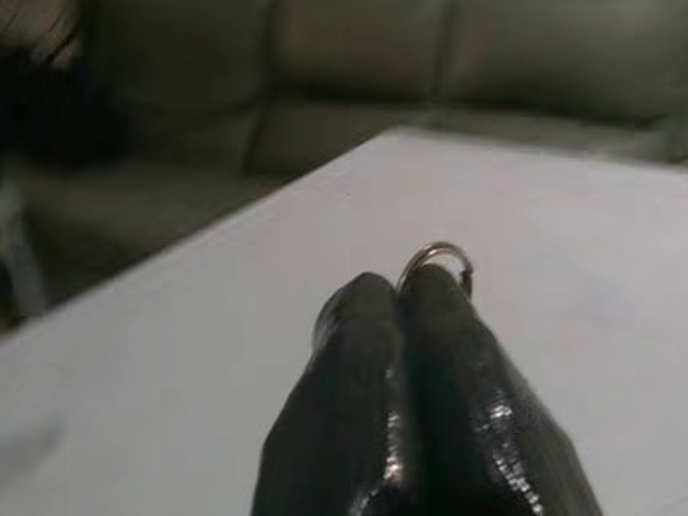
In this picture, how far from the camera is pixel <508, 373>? About 2.6 inches
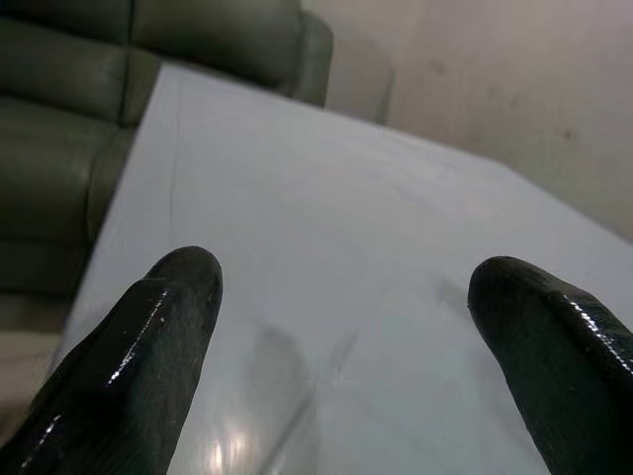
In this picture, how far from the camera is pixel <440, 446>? About 5.9 inches
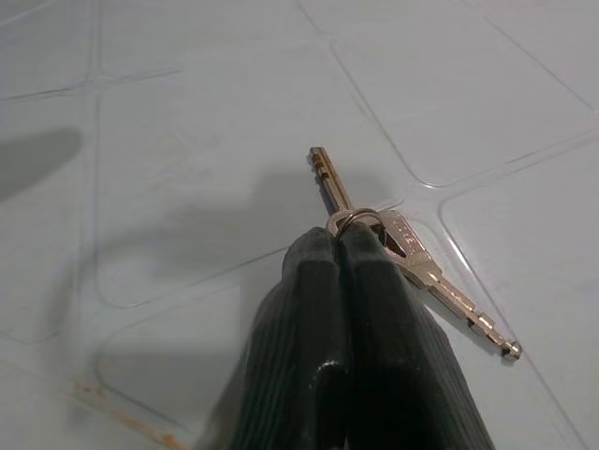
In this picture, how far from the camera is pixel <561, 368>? About 3.7 inches
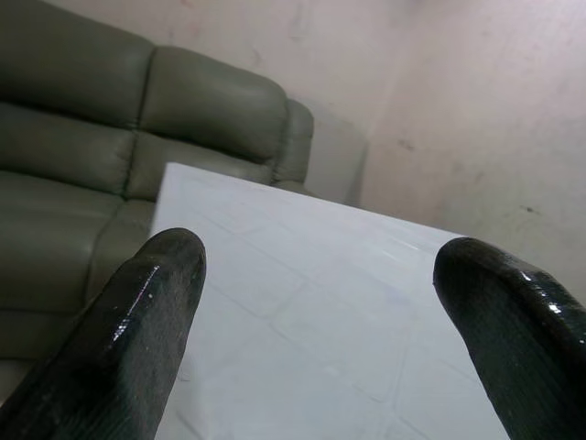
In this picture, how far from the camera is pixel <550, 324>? About 2.5 inches
